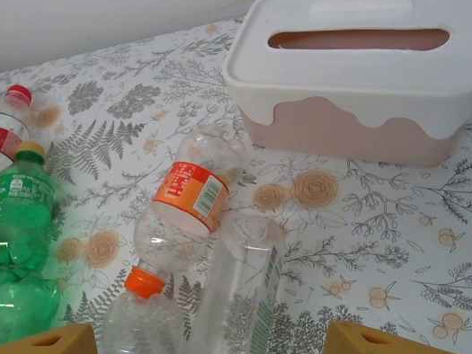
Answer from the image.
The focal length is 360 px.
If you ran np.fliplr on the photo, which side would the tissue box at 351,77 appear on, left or right? Answer: left
Moving the tissue box at 351,77 away from the photo's centre by pushing: which side is the pusher on, left or right? Answer: left
